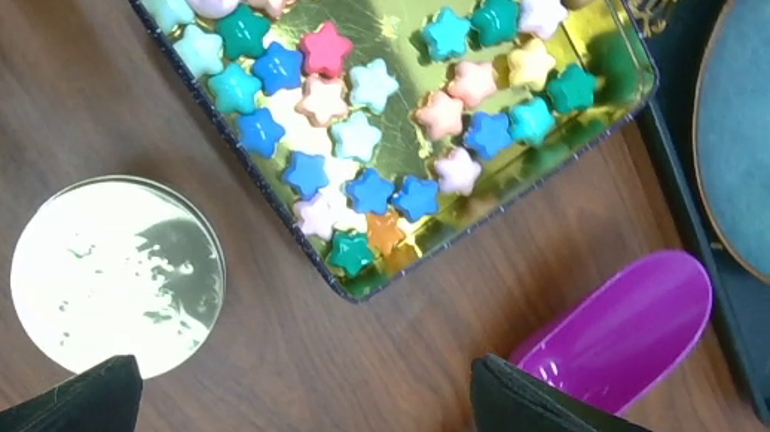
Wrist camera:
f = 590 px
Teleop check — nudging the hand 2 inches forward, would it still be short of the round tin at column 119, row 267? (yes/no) Yes.
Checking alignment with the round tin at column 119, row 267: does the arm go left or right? Left.
